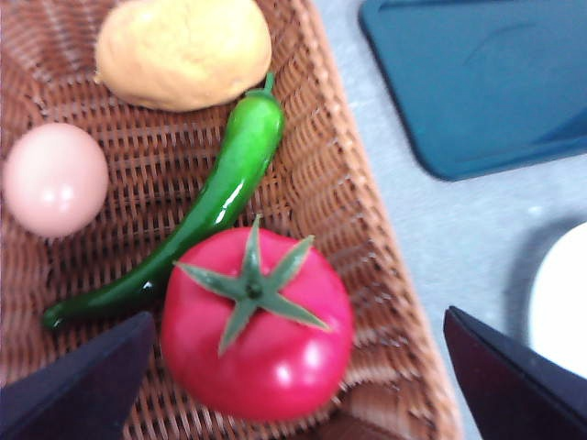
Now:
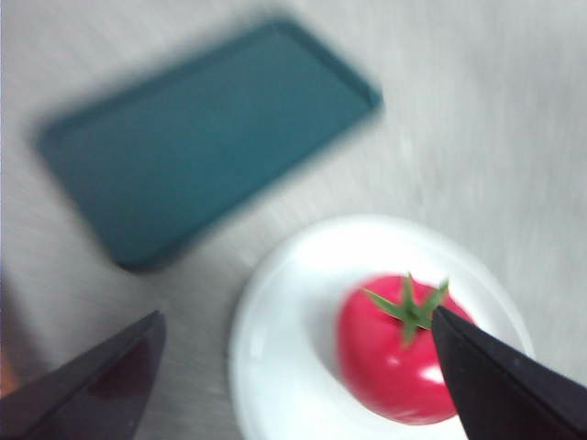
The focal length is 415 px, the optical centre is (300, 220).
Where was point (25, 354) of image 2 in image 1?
hidden
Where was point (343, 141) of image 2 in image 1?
out of view
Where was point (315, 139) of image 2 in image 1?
out of view
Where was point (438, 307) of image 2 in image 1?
on the gripper
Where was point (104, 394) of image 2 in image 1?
on the gripper
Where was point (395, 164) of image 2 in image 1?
out of view
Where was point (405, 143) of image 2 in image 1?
out of view
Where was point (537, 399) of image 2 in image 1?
on the gripper
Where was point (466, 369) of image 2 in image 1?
on the gripper
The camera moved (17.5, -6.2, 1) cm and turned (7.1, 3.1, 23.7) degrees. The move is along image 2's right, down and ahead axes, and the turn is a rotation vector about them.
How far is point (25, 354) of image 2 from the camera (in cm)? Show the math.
Match in image 1: hidden, so can't triangulate
Estimated depth ≈ 25.5 cm
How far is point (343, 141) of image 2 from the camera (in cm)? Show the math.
Match in image 1: out of view, so can't triangulate
Estimated depth ≈ 35.7 cm
